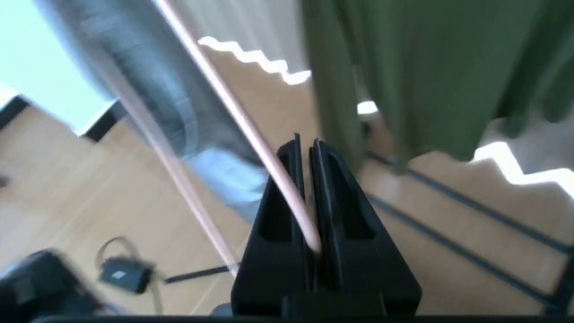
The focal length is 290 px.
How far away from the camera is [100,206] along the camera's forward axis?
4.691 feet

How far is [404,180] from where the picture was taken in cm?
97.5

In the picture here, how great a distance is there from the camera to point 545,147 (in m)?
0.764

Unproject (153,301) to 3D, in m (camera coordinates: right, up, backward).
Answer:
(-0.521, -0.550, -1.150)

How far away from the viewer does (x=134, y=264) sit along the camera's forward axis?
120.6 cm

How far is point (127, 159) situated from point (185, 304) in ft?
2.629

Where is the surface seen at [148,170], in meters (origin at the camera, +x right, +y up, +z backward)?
(-0.669, -0.041, -1.425)

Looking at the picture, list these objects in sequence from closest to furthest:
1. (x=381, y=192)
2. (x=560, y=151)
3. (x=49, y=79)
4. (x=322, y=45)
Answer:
(x=322, y=45) → (x=560, y=151) → (x=381, y=192) → (x=49, y=79)

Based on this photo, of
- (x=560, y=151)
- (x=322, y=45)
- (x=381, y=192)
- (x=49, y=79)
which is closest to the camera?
(x=322, y=45)

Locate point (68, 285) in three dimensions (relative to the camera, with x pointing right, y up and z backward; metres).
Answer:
(-0.308, -0.175, -0.412)

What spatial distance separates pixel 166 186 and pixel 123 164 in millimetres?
321

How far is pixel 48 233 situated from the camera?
1471mm

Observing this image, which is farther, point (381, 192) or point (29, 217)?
point (29, 217)

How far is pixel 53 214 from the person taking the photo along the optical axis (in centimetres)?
151.1

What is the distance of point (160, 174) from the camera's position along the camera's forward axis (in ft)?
4.580

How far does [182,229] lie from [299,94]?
745 millimetres

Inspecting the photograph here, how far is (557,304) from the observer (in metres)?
0.757

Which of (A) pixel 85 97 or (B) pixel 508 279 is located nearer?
(B) pixel 508 279

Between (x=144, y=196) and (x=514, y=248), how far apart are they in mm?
1421

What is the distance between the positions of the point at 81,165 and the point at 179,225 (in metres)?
0.779

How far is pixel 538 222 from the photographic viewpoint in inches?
32.69

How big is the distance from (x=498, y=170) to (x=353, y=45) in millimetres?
756

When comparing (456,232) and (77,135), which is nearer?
(456,232)
